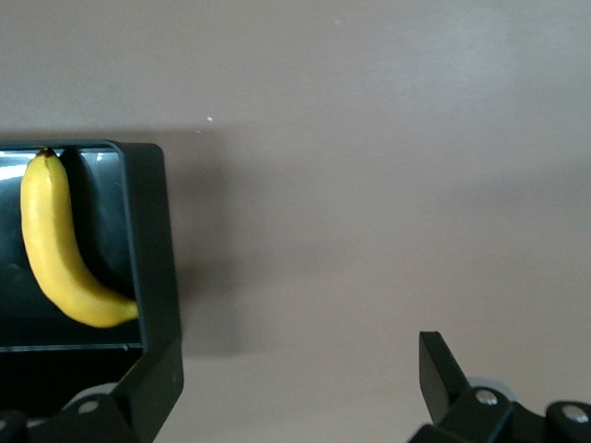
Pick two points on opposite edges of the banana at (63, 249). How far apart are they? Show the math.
Physical span ≈ 16.4 cm
Edges: (24, 175), (105, 328)
Apparent span = √((105 - 24)² + (328 - 175)²) = 173 px
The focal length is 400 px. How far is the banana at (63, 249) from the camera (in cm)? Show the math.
Distance from the camera = focal length · physical span / apparent span = 400 · 16.4 / 173 = 37.9 cm
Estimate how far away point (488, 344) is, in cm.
44.2
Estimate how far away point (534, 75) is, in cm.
38.9
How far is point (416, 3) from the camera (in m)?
0.38
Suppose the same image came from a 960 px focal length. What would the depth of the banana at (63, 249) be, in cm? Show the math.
Distance from the camera = focal length · physical span / apparent span = 960 · 16.4 / 173 = 91.0 cm
